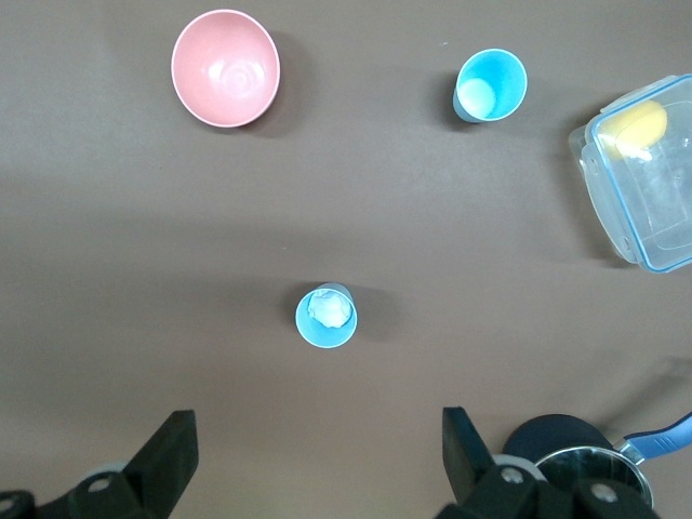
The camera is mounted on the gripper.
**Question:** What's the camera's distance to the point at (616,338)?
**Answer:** 22.8 in

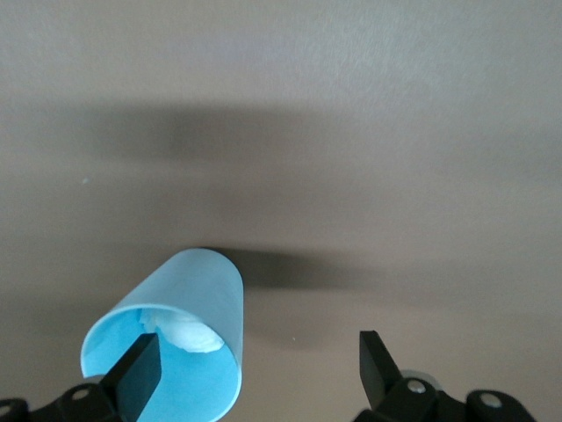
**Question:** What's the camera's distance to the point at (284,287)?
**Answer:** 9.2 in

